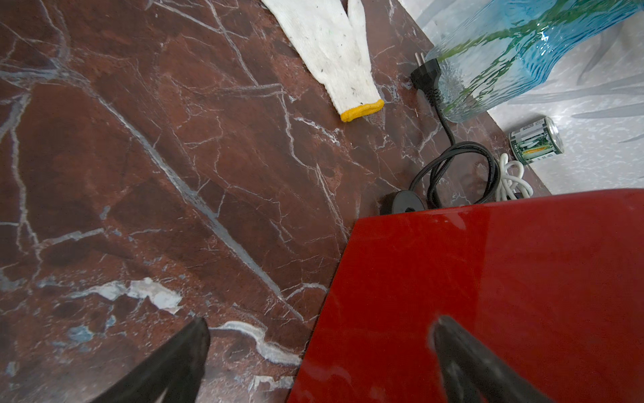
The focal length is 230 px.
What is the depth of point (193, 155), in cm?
17.1
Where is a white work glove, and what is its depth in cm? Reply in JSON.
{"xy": [325, 32], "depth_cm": 25.4}
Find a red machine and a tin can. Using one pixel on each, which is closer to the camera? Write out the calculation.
Red machine: pixel (531, 269), depth ≈ 11.3 cm
Tin can: pixel (535, 141), depth ≈ 44.7 cm
Compare the depths: 11.3 < 44.7
Closer: red machine
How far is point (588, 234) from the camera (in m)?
0.105
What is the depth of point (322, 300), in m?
0.204
